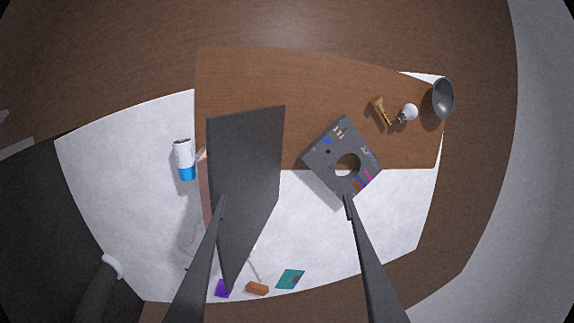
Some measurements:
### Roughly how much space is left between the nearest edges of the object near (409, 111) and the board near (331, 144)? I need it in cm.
7.8 cm.

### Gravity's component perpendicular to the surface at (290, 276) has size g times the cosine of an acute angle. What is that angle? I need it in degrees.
0°.

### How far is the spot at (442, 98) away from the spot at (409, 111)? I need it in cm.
14.4 cm.

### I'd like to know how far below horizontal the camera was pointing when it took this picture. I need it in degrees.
68°.

